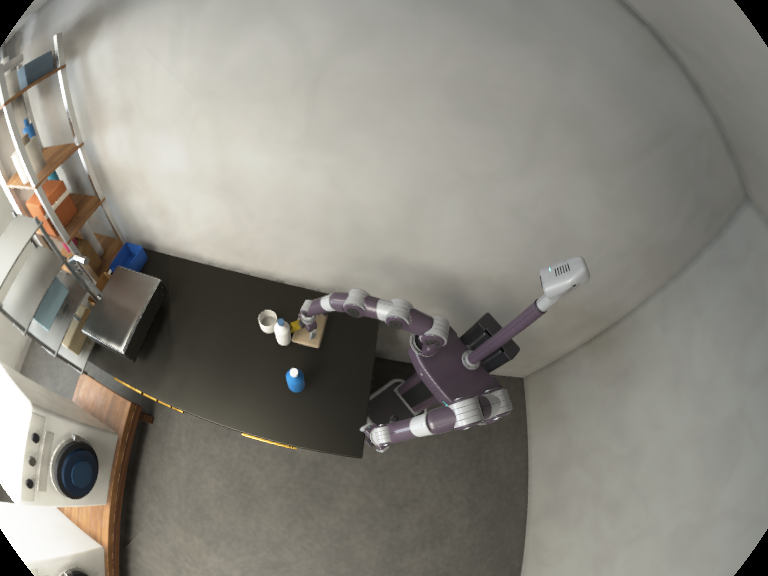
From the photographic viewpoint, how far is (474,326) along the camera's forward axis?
3.587ft

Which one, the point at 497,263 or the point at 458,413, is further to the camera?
the point at 497,263

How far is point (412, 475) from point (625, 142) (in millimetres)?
2461

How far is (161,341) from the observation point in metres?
1.104

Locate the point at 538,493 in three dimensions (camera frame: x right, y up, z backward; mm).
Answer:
(1418, -1886, -1720)

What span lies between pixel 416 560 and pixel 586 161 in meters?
2.741

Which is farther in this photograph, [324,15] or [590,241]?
[590,241]

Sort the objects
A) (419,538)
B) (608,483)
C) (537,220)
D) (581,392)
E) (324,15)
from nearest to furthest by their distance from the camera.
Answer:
1. (324,15)
2. (537,220)
3. (608,483)
4. (419,538)
5. (581,392)

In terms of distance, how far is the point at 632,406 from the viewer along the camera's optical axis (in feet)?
3.979

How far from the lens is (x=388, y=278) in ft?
4.776

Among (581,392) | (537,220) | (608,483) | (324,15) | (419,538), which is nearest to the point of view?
(324,15)

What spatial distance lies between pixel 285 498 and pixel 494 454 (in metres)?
1.818

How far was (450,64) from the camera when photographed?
1.978 ft

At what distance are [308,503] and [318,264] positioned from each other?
5.660 ft

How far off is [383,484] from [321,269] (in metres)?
1.677

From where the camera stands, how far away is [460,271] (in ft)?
4.430

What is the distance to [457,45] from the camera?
549 mm

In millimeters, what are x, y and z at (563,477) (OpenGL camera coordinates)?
(1509, -1593, -1552)

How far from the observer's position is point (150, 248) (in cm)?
142.6

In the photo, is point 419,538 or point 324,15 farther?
point 419,538

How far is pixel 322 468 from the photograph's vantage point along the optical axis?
170.8 centimetres

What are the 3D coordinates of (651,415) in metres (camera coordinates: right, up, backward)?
(1.758, -0.838, -1.029)

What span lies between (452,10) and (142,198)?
1.704 meters
